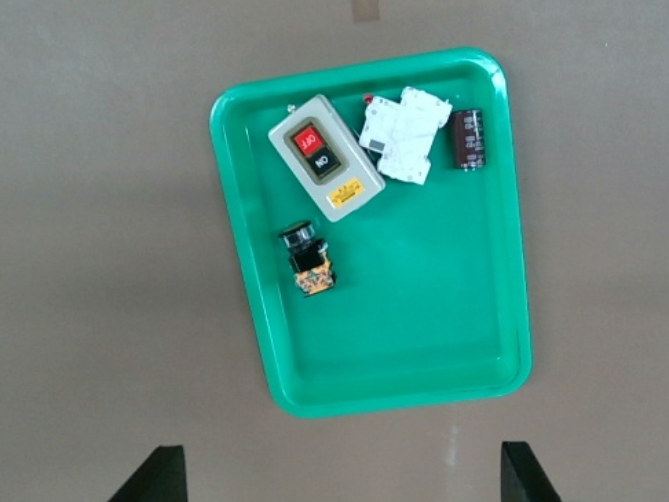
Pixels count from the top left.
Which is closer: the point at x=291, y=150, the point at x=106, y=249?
the point at x=291, y=150
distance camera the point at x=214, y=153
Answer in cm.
51.9 centimetres
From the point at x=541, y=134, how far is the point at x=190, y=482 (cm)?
53.3 centimetres
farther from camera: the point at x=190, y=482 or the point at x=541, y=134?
the point at x=190, y=482
